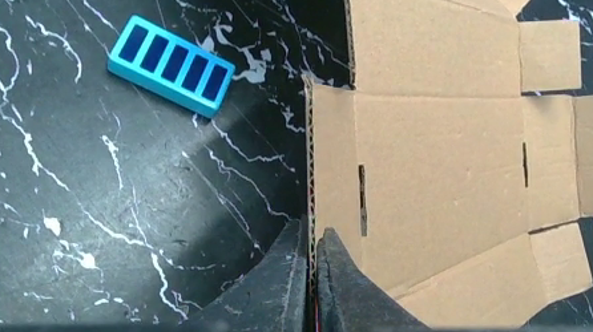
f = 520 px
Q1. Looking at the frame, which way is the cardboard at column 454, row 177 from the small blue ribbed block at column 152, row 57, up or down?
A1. down

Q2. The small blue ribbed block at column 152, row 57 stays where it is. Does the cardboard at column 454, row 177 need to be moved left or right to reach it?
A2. left

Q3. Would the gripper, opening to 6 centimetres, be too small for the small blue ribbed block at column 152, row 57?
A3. no

